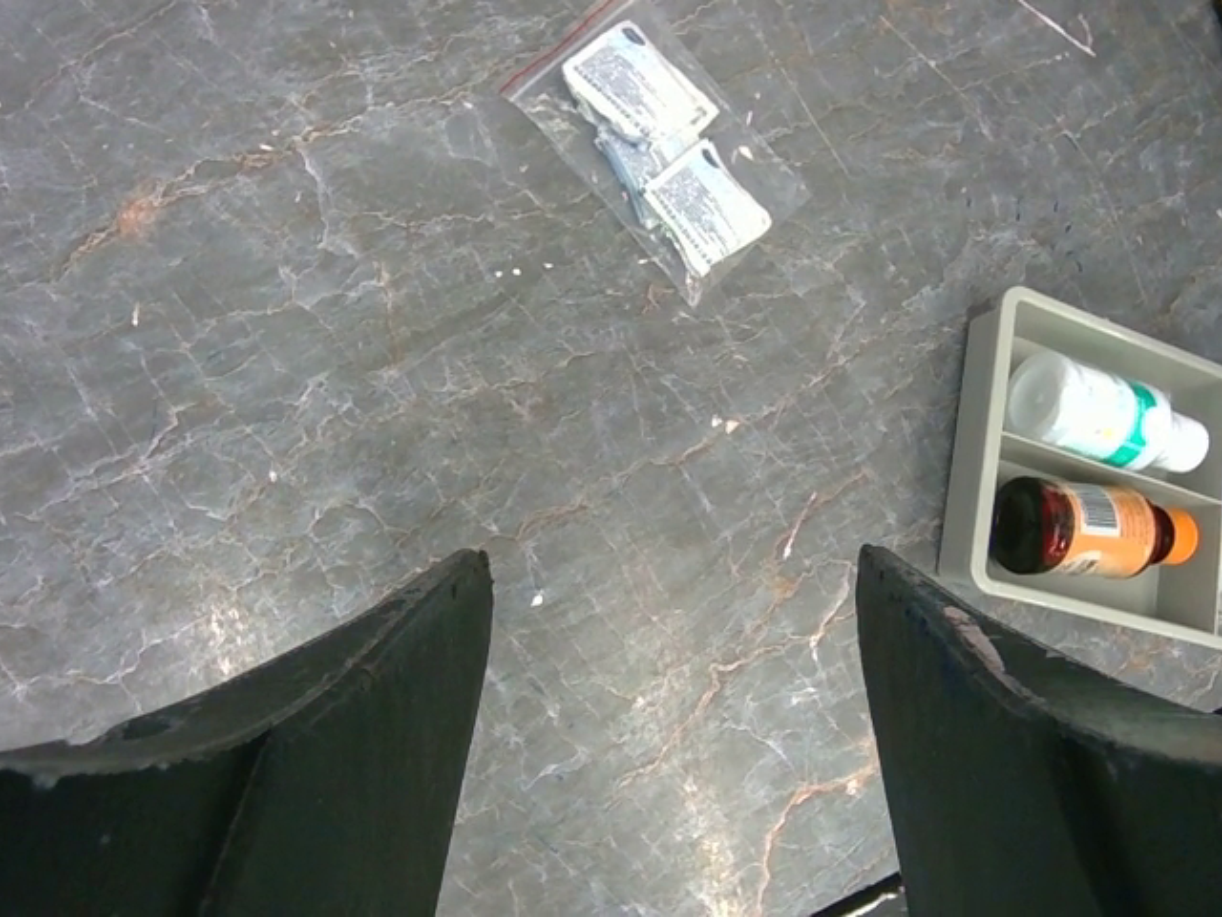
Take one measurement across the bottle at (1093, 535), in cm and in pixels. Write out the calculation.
Actual size ≈ 4.0 cm
Edges: (1092, 573), (1096, 485)
Size in the image = √((1096 - 1092)² + (573 - 485)²) = 88 px
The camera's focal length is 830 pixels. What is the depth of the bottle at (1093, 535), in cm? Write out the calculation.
Distance = focal length × actual size / size in the image = 830 × 4.0 / 88 = 37.7 cm
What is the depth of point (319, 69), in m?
0.319
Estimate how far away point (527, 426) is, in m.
0.331
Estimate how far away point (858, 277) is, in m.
0.393
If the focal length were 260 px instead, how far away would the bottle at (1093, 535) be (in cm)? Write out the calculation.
Distance = focal length × actual size / size in the image = 260 × 4.0 / 88 = 11.8 cm
